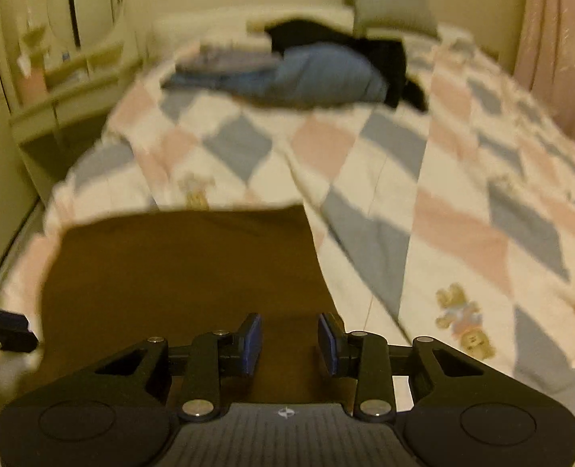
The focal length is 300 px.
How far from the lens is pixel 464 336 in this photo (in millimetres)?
215

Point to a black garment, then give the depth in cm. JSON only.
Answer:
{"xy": [370, 48], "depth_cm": 60.6}

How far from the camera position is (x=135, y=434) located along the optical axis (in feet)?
0.136

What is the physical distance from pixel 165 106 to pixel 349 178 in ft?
1.478

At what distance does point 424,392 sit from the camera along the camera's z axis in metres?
0.063

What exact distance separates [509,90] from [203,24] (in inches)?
47.47

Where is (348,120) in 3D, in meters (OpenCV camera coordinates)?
(0.116, -0.218, 0.534)

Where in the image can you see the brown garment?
[178, 281]

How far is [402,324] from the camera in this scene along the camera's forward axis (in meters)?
0.229

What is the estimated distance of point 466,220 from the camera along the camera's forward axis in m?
0.331

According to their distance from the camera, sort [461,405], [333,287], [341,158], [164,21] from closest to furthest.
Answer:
[461,405] → [333,287] → [341,158] → [164,21]

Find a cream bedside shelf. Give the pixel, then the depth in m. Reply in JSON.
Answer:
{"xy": [69, 93], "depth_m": 0.830}

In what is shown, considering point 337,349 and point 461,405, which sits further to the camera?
point 337,349

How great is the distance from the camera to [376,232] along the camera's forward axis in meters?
0.311

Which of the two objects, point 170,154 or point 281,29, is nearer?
point 170,154

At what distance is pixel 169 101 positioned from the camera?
59.3 cm

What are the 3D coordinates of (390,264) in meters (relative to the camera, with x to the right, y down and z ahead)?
(0.101, 0.029, 0.277)

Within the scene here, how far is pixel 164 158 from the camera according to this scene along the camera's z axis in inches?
16.95

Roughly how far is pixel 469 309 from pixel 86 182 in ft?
1.765

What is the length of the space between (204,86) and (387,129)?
416 millimetres
